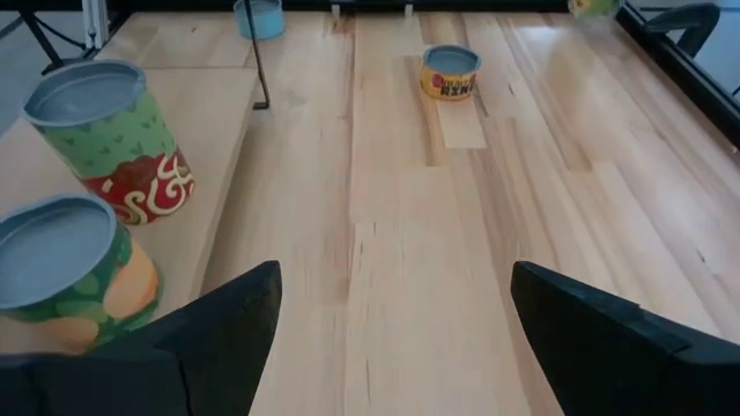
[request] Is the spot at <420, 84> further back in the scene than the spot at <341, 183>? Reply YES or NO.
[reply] YES
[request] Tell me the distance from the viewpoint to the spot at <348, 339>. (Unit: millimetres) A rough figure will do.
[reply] 255 mm
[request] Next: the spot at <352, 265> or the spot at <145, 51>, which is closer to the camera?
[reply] the spot at <352, 265>
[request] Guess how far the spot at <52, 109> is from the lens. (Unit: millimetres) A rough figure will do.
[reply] 210 mm
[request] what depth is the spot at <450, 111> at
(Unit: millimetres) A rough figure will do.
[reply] 412 mm
